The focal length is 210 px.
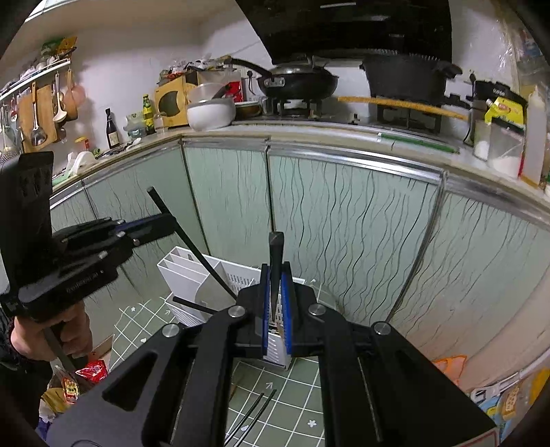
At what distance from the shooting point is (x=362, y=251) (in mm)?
521

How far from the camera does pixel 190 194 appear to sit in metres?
0.918

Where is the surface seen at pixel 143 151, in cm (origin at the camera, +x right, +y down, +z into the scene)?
(-49.2, -26.3, 66.8)

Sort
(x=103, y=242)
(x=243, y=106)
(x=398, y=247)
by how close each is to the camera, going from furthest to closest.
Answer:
(x=243, y=106) → (x=398, y=247) → (x=103, y=242)

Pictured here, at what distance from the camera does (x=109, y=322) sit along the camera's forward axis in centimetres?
65.7

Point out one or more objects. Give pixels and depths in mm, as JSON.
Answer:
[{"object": "white holder", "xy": [213, 291], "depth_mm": 295}]

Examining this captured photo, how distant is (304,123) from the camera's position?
549 mm

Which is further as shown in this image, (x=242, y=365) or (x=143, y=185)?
(x=143, y=185)

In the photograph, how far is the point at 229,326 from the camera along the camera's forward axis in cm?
7.1

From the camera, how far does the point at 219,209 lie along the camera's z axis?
83.7 centimetres

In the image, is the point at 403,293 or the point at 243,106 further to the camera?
the point at 243,106

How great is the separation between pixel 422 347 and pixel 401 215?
512 millimetres

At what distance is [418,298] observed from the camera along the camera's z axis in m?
0.444

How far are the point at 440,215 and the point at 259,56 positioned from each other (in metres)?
1.221

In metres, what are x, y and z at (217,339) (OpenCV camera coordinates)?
(-0.019, 0.041, 0.063)

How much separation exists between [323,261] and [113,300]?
0.874m

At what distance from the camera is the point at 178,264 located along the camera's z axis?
31.3cm

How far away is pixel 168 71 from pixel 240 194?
934 millimetres
